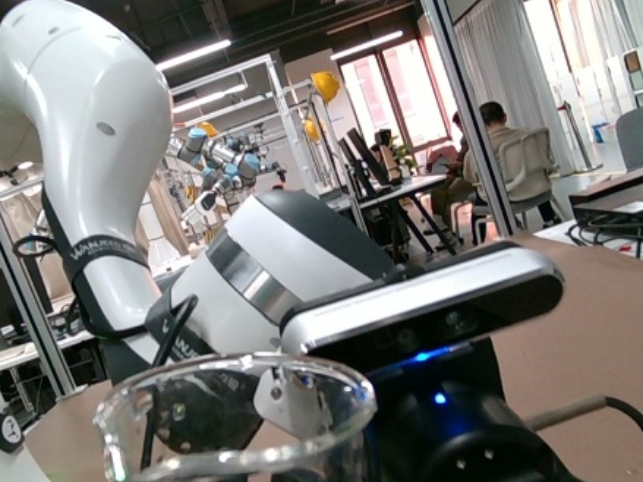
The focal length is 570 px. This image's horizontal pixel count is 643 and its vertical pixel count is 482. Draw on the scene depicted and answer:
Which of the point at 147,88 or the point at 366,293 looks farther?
the point at 147,88

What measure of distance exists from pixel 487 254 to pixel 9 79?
43.8 centimetres

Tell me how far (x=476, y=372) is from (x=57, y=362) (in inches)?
54.23

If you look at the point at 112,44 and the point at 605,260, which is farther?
the point at 605,260

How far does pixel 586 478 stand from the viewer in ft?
1.508

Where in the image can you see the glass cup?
[232, 462]

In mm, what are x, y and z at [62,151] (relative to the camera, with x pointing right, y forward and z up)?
(-195, 420, 67)

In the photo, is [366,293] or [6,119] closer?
[366,293]

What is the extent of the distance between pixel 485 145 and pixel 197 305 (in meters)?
1.170

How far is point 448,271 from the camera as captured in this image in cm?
22.2

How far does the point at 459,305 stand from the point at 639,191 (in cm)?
118.0

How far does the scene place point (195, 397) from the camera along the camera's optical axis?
14.0cm

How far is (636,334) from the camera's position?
26.63 inches

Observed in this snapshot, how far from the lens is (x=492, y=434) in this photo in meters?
0.195

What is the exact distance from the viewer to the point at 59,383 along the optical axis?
1373mm

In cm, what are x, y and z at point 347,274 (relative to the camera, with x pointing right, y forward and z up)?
(1.3, 27.7, -1.7)

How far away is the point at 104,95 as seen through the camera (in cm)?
42.7

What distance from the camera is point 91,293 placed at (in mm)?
384
